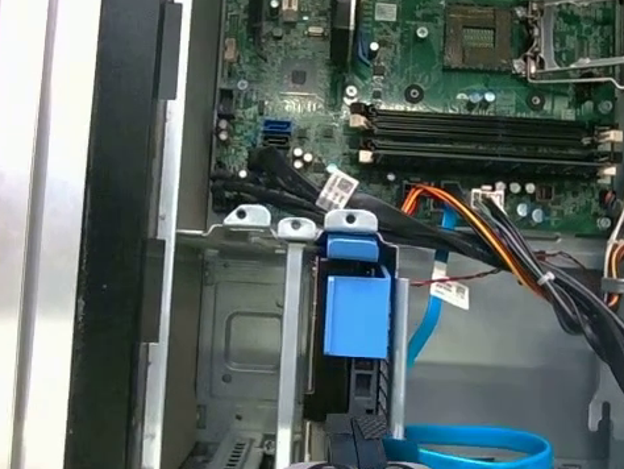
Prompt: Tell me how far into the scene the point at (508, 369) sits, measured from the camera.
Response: It's about 32.5 centimetres away.

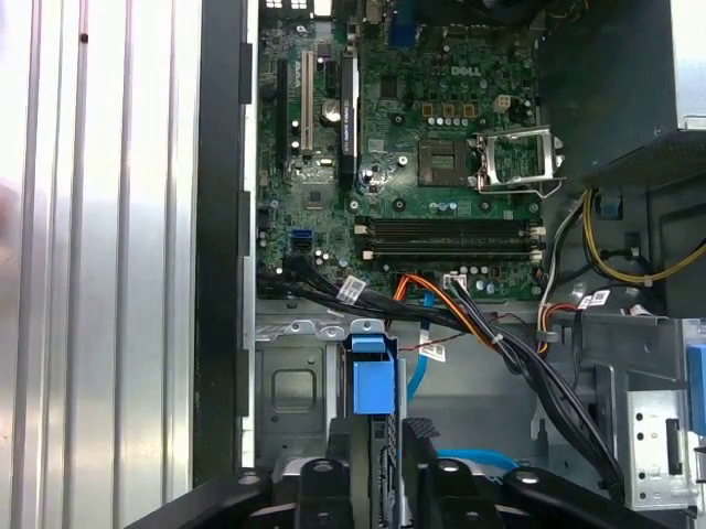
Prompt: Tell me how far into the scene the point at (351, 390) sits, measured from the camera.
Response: It's about 22.3 centimetres away.

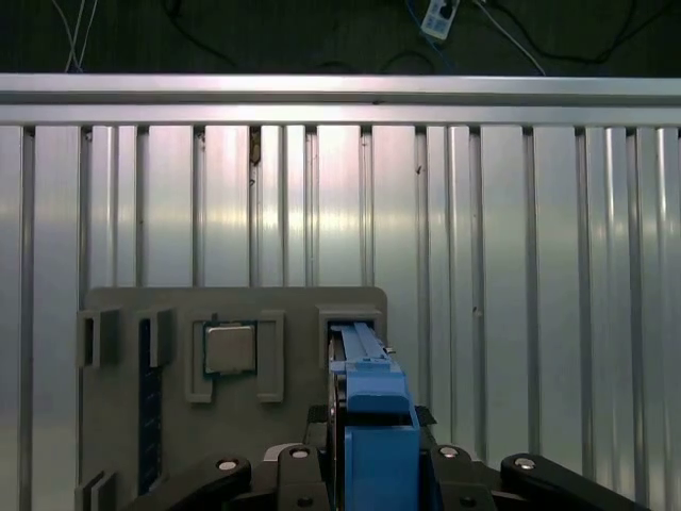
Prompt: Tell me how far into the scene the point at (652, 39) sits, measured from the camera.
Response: It's about 117.9 centimetres away.

